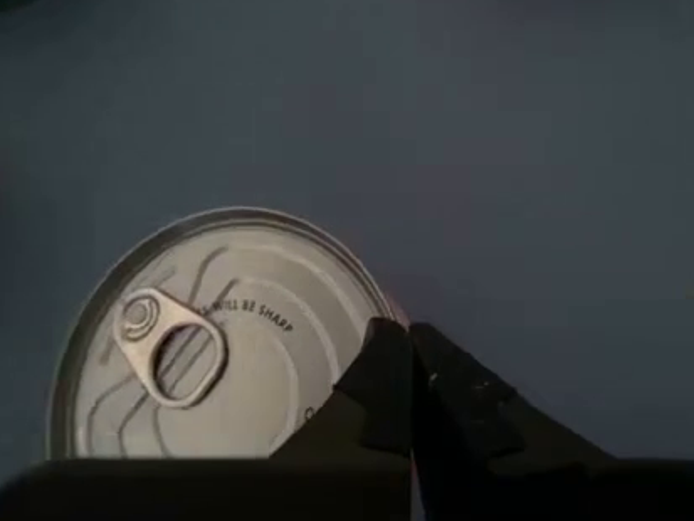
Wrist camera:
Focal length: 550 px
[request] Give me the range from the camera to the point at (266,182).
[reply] Roughly 17.5 centimeters.
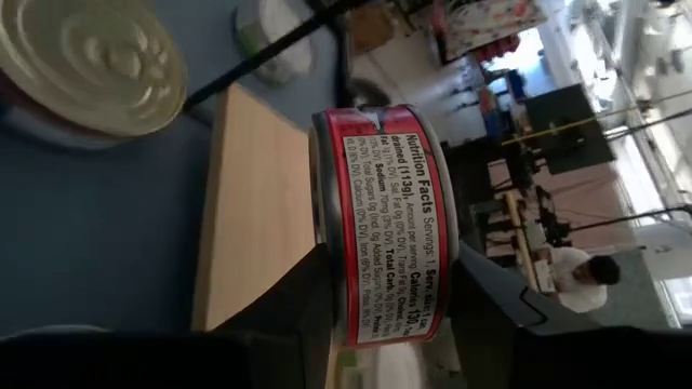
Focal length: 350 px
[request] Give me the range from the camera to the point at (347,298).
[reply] Roughly 9.0 centimeters.
